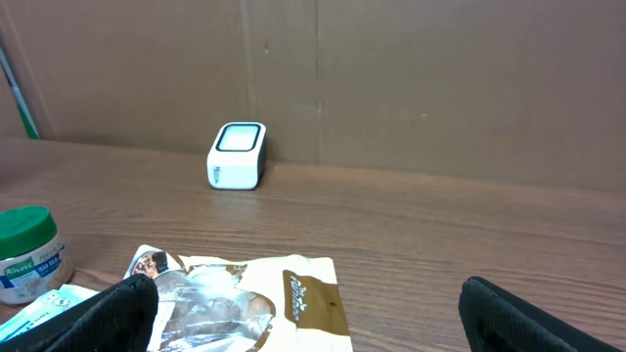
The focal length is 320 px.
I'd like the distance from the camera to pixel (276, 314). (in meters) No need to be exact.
about 0.29 m
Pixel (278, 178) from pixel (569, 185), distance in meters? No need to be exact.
about 0.51 m
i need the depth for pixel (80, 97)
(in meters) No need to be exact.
about 0.78 m
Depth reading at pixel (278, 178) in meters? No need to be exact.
about 0.60 m
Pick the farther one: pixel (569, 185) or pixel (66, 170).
pixel (66, 170)
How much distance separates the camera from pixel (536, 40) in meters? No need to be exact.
about 0.47 m
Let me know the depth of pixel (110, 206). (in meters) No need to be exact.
about 0.51 m
